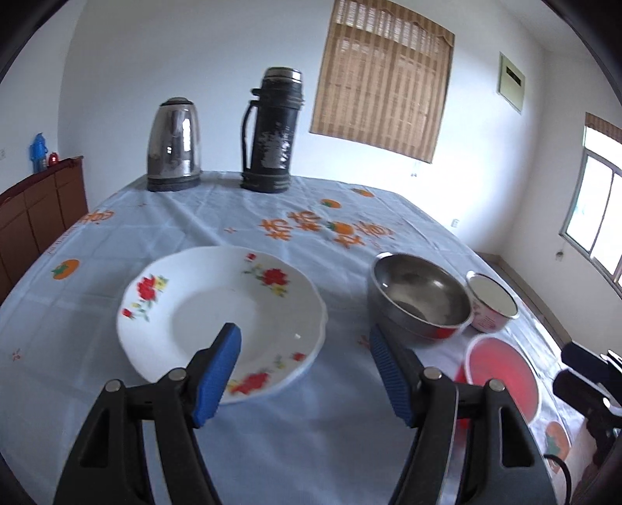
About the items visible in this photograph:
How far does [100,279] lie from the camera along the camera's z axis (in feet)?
0.740

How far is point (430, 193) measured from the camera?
202.3 cm

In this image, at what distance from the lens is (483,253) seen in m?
2.510

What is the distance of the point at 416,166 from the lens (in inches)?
73.27

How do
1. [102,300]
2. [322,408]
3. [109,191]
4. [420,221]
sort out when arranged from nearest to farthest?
1. [322,408]
2. [102,300]
3. [420,221]
4. [109,191]

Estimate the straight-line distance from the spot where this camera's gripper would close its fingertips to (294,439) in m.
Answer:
0.092

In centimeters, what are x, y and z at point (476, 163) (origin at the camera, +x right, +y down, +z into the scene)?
(182.9, -108.5, 184.8)

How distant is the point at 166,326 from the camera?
0.181m

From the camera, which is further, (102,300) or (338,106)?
(338,106)

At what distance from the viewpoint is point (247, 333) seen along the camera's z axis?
0.678 ft

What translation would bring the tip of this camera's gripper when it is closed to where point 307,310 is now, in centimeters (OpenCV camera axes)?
(0.4, 0.5, 7.6)

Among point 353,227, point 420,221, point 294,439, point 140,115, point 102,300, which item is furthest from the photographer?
point 140,115

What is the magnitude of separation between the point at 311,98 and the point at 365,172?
767mm

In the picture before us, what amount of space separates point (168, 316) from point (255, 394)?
0.386 feet

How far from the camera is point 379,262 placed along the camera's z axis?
0.844ft

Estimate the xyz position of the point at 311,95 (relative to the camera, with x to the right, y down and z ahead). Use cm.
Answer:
(5.8, -128.9, 146.1)

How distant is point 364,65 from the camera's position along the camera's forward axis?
4.433ft

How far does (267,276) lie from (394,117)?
2.031 m

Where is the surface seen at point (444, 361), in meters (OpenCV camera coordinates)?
(0.157, 0.107, 0.216)

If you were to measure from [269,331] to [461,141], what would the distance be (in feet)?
8.335

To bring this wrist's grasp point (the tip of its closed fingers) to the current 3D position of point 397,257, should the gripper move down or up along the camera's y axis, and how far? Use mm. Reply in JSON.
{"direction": "up", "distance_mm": 44}

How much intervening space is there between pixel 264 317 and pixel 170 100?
582 mm

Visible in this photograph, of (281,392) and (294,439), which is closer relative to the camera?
(294,439)

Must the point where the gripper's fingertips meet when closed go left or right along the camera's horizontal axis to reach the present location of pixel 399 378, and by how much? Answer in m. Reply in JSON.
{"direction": "right", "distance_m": 0.036}

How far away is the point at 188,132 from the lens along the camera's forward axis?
48.0 centimetres

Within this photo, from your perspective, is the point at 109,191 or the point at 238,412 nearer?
the point at 238,412

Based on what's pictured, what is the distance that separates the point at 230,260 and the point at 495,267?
11.518ft
